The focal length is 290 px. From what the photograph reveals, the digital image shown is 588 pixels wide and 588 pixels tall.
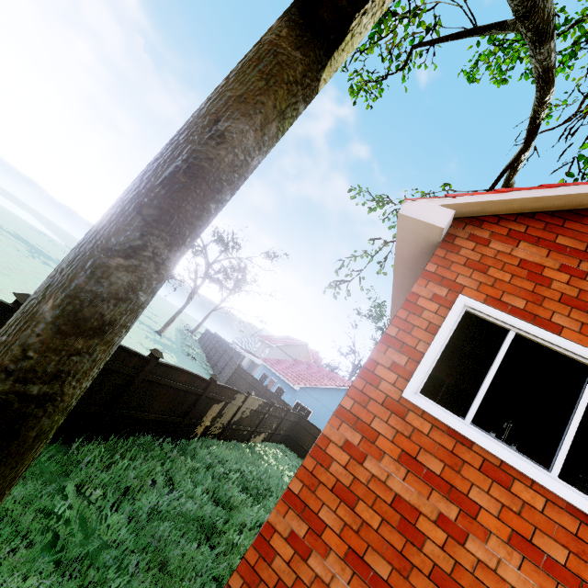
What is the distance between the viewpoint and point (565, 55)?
24.4 feet

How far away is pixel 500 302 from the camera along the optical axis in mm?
3363

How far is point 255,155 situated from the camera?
206cm

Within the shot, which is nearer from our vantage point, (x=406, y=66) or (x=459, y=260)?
(x=459, y=260)

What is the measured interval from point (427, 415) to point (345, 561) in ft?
5.07

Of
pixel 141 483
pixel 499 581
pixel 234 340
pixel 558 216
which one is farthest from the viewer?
pixel 234 340

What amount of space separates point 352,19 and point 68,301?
2.72m

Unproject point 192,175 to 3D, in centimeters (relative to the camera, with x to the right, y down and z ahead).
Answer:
(-64, -74, 184)

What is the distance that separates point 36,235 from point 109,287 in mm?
44395

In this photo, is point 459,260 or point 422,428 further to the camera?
point 459,260

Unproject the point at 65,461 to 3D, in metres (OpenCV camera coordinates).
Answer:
(-4.59, 3.37, 5.91)

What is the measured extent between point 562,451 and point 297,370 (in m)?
27.2

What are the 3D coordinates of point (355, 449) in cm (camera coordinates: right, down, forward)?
(64, 163, 308)

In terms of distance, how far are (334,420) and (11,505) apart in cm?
510

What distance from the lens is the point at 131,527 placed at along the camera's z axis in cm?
526

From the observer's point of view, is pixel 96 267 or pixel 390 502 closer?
pixel 96 267

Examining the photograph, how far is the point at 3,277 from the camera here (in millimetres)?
13188

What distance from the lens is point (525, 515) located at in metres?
2.54

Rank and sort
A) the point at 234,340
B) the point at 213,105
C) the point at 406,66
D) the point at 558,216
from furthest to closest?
the point at 234,340 → the point at 406,66 → the point at 558,216 → the point at 213,105

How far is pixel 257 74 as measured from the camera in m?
1.94

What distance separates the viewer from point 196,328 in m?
50.7

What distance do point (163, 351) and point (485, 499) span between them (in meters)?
23.0

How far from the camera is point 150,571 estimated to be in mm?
4809
